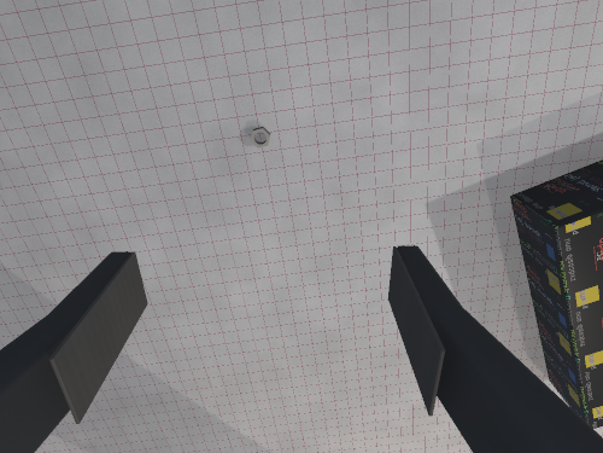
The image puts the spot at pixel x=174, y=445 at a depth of 319 millimetres.
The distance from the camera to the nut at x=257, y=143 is 206 millimetres.
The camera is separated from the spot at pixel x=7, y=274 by 242 millimetres.
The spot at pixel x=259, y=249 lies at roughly 239 millimetres from the camera.
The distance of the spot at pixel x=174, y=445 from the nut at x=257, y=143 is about 268 millimetres.
